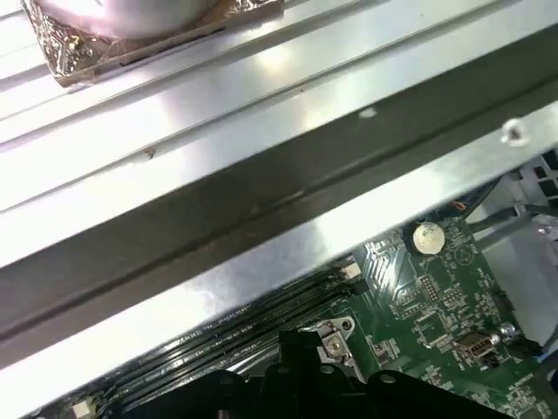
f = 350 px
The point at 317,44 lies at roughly 24.2 centimetres from the camera.
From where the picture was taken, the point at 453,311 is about 20.8 centimetres away.
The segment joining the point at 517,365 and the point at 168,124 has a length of 26.6 centimetres.
